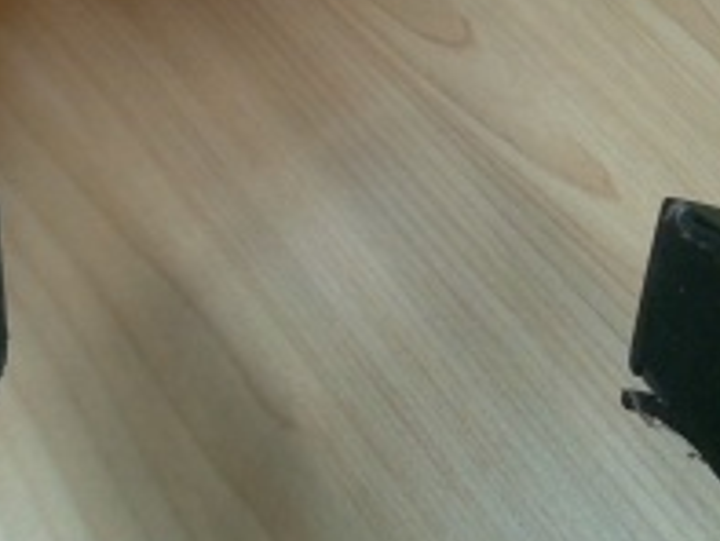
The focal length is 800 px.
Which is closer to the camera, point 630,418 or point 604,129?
point 630,418

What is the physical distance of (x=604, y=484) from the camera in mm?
176

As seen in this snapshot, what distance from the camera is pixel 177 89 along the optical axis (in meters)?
0.180

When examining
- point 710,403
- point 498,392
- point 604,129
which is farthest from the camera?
point 604,129

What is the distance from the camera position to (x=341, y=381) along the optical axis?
169 millimetres

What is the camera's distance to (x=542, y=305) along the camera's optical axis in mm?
185

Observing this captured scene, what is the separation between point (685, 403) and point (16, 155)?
0.455 ft

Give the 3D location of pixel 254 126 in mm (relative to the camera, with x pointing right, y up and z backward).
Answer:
(-25, 34, -182)

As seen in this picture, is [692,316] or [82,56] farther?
[82,56]

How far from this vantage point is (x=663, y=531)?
6.91 inches

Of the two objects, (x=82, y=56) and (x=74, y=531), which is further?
(x=82, y=56)

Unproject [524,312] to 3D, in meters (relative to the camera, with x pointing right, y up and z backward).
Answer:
(0.035, -0.009, -0.183)

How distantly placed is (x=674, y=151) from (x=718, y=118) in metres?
0.017

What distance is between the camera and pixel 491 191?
191mm

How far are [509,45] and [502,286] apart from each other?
64mm

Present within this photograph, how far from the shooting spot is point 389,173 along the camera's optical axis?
0.186 metres

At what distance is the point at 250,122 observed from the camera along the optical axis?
0.182 metres

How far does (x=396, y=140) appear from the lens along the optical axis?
18.9 cm

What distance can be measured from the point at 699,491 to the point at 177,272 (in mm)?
118

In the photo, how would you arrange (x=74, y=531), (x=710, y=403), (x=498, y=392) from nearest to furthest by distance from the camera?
1. (x=710, y=403)
2. (x=74, y=531)
3. (x=498, y=392)

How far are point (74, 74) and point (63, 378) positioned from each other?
7.1cm

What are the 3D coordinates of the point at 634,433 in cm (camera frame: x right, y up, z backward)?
(5.6, -3.4, -18.1)

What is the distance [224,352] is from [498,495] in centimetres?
6.2
